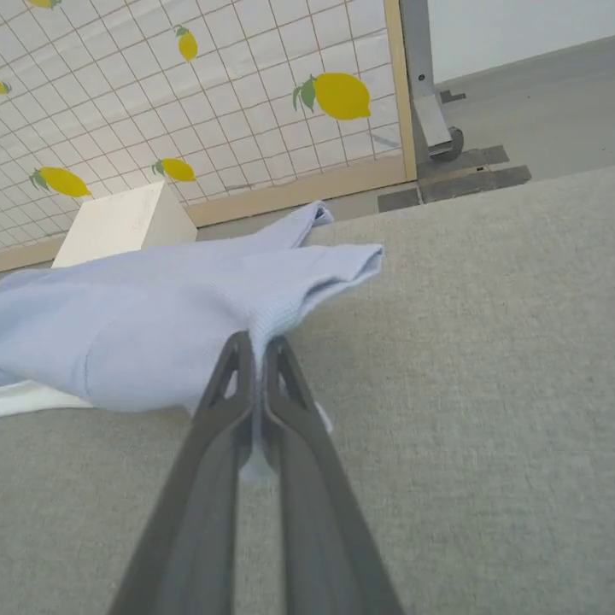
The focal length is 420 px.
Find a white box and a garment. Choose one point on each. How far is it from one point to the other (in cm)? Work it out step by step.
White box: at (131, 220), depth ≈ 81.3 cm
Garment: at (108, 327), depth ≈ 20.4 cm
Offset across the image ≈ 23.5 cm
Depth offset = 81.3 - 20.4 = 60.9 cm
Straight-line distance = √(offset across the image² + depth offset²) = √(23.5² + 60.9²) = 65.3 cm
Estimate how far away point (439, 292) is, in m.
0.232
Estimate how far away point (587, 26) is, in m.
0.700
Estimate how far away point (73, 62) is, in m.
0.675
